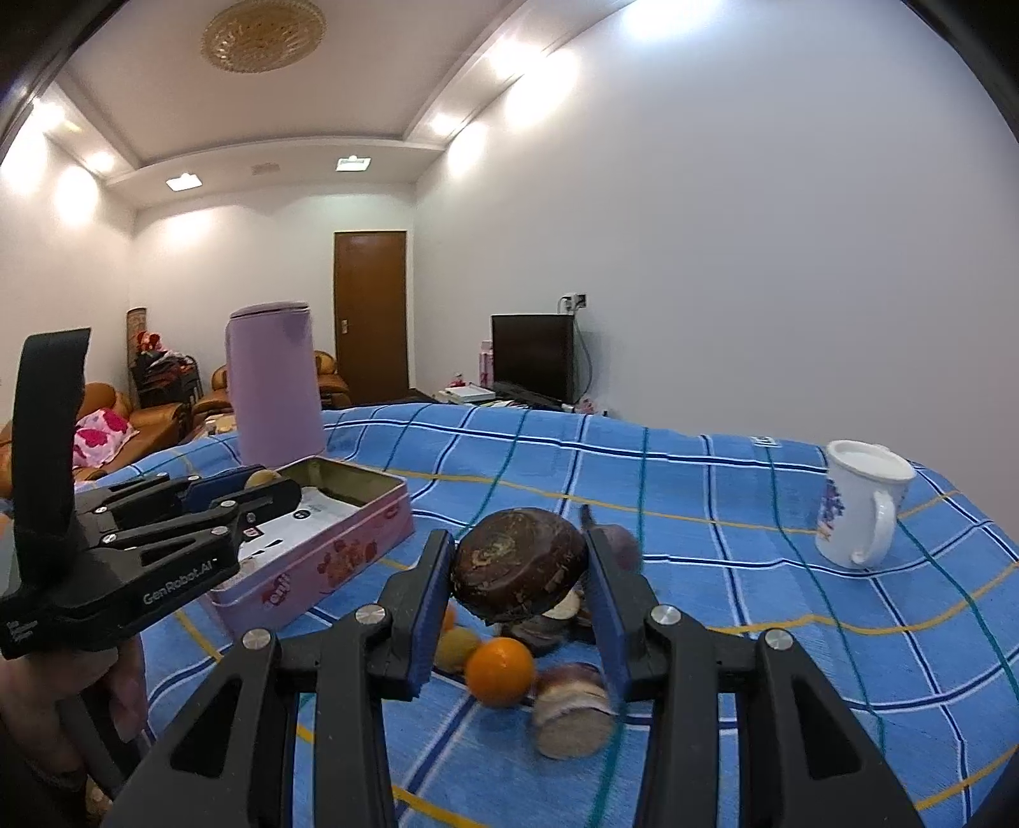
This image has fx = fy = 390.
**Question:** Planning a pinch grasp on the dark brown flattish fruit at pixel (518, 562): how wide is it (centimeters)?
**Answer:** Close to 3.8 centimetres.

